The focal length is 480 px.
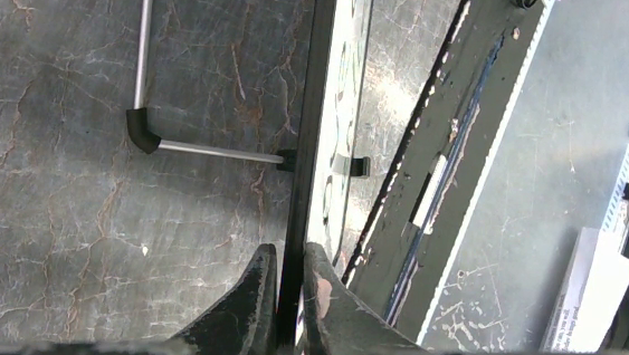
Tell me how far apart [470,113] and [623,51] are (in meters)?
0.40

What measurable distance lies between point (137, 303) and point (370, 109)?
0.22 m

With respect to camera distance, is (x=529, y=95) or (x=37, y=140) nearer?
(x=37, y=140)

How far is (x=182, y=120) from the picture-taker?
27.4 centimetres

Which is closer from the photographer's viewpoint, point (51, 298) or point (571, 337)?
point (51, 298)

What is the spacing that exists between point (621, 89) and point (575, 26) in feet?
0.63

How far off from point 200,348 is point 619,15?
2.574ft

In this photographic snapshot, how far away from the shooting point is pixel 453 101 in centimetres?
44.5

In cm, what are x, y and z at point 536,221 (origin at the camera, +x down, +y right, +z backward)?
(5.3, 26.5, -58.3)

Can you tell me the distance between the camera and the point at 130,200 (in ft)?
0.85

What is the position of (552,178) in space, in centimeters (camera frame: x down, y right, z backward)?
(0.1, 29.0, -60.0)

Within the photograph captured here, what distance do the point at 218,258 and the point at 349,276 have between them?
4.85 inches

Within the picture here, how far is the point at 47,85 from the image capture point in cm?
22.7

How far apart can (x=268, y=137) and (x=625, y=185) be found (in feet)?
2.27

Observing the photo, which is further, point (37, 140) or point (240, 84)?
point (240, 84)

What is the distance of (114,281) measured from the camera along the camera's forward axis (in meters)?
0.26

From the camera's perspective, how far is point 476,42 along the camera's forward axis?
0.46m

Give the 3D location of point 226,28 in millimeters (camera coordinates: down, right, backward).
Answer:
(-88, -53, -287)

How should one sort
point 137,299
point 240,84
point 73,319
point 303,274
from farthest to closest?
1. point 240,84
2. point 137,299
3. point 73,319
4. point 303,274

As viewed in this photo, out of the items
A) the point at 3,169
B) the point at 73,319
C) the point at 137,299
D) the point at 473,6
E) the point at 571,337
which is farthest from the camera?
the point at 571,337

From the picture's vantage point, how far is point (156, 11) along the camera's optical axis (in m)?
0.26

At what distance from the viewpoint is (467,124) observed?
46.0 centimetres

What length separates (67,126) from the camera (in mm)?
234
